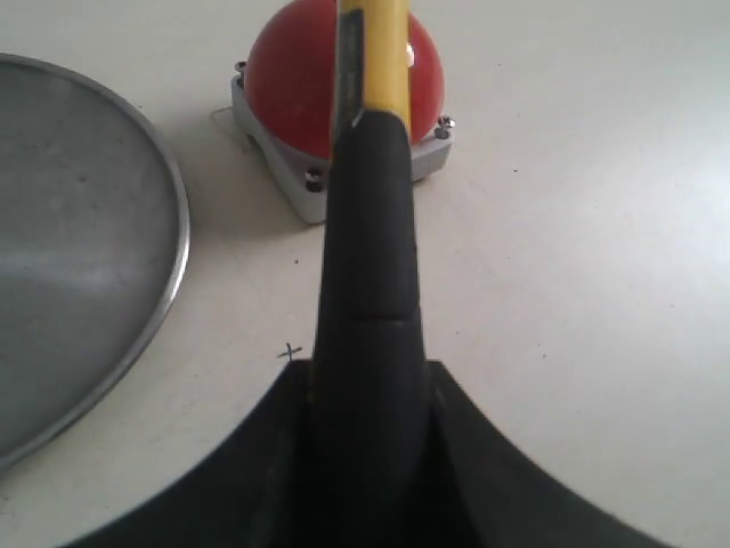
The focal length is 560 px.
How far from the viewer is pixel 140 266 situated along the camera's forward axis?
0.749ft

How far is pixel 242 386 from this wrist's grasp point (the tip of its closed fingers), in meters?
0.113

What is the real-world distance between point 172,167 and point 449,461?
8.14 inches

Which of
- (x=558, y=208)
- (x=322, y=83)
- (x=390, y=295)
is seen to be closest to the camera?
(x=390, y=295)

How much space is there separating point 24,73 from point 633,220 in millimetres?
306

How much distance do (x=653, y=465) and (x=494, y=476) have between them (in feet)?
0.641

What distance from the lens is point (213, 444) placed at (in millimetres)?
207

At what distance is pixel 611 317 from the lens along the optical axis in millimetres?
263

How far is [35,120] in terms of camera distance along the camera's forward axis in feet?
0.846

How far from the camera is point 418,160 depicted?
0.262m

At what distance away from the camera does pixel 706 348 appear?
262 millimetres

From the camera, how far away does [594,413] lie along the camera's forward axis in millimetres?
237

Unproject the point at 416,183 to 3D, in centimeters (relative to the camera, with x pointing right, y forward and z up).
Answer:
(2.7, 28.6, 3.3)

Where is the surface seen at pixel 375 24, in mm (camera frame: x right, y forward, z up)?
(3, 111, 44)

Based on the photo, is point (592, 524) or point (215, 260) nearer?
point (592, 524)

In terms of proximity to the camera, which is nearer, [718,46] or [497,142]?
[497,142]

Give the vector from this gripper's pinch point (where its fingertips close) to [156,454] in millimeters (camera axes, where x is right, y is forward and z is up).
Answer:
(-75, 82, -41)

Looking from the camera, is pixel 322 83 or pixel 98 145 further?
pixel 98 145

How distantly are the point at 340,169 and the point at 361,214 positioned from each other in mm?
11

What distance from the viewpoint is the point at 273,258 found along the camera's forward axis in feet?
0.821

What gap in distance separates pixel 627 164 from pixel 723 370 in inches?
4.67

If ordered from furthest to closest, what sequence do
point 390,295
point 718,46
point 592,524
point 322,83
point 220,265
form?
point 718,46
point 220,265
point 322,83
point 390,295
point 592,524

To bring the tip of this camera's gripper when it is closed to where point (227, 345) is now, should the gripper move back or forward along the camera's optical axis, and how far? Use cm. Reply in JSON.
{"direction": "forward", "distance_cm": 10.7}

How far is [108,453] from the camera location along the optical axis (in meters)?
0.199

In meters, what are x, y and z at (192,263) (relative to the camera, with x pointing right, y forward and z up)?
(-0.074, 0.243, -0.006)

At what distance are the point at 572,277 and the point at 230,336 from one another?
0.161m

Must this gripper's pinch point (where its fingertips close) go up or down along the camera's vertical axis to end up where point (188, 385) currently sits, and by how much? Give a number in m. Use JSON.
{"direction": "down", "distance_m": 0.020}
